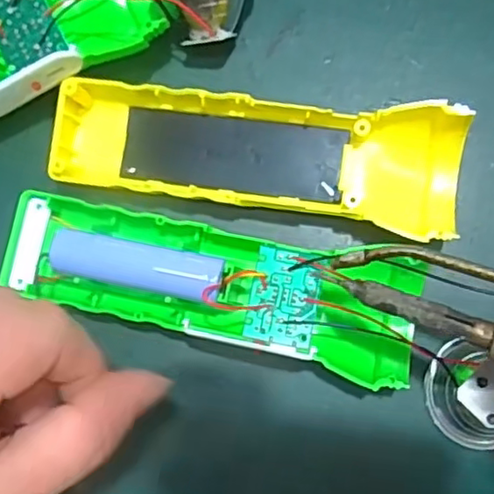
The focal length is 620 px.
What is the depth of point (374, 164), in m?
0.239
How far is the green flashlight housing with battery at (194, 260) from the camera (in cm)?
24.5
